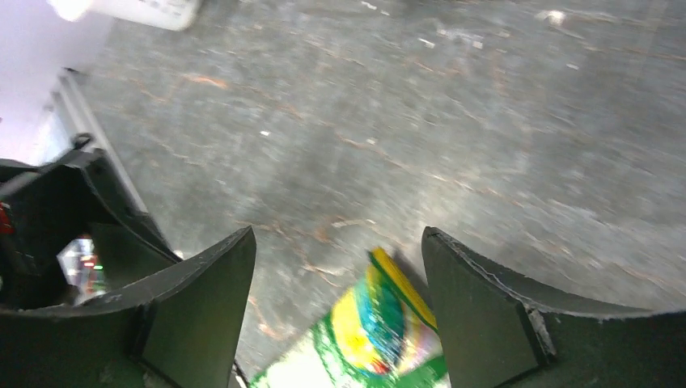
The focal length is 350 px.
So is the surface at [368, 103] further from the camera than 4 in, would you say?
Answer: Yes.
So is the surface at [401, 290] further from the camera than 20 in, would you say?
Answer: No.
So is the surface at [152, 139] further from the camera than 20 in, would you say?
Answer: No.
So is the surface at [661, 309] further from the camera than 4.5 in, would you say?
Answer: Yes.
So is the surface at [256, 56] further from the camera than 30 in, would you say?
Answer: No.
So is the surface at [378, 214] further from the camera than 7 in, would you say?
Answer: Yes.
